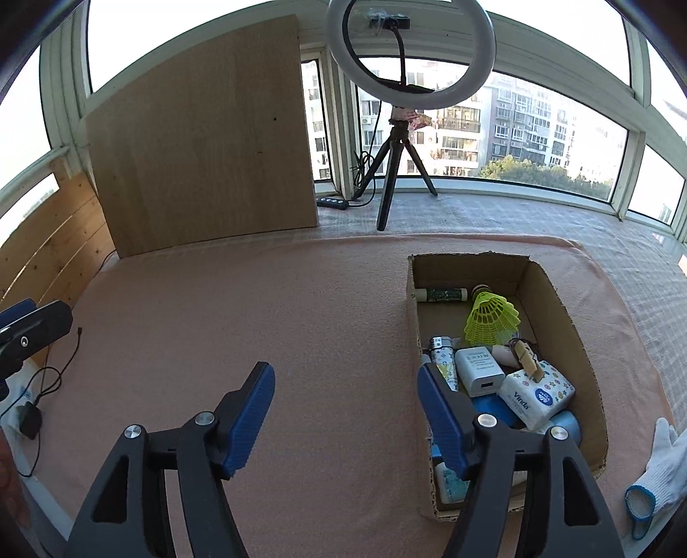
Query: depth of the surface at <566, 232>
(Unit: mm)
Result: 418 millimeters
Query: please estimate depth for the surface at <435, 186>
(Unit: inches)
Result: 21.0 inches
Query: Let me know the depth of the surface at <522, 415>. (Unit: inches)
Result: 6.6 inches
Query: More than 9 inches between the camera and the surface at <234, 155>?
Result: yes
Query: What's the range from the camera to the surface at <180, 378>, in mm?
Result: 269 millimeters
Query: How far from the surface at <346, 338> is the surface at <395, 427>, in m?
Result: 0.114 meters
